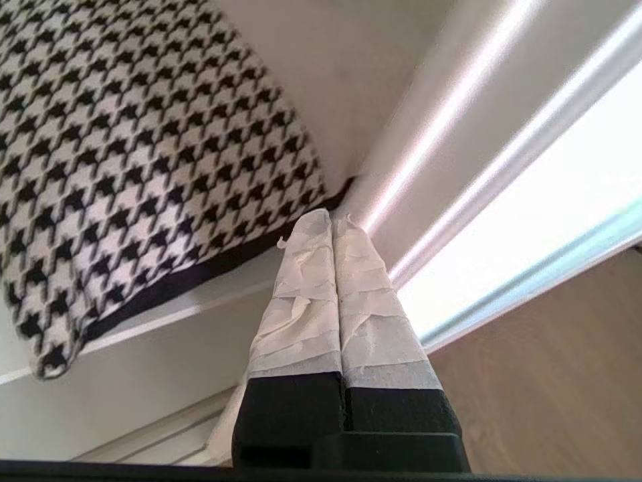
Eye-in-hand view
Report the point-to-point distance between pixel (597, 427) and pixel (243, 225). In cm, please. Number only.
117
Tell me how far into the scene pixel (120, 49) sits, measured from the camera. In cm, please. Number only.
39
please estimate depth for pixel (120, 424)
In cm, please. Number only.
70
